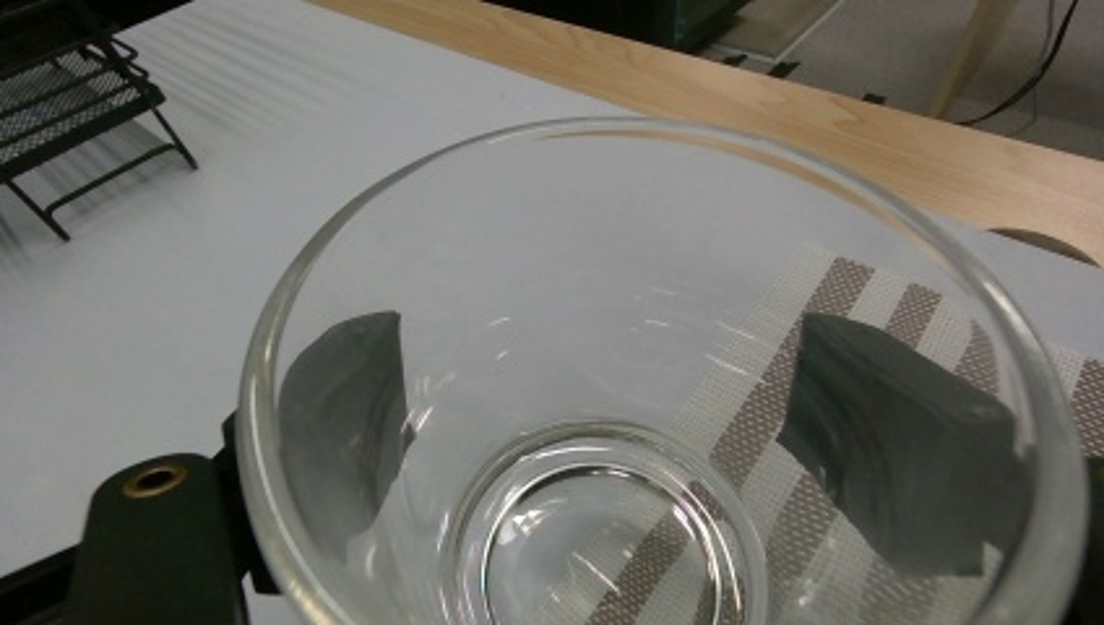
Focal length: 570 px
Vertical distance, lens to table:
14.9cm
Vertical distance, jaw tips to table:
5.8cm
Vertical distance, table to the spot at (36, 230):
0.0cm
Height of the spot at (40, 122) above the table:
4.2cm
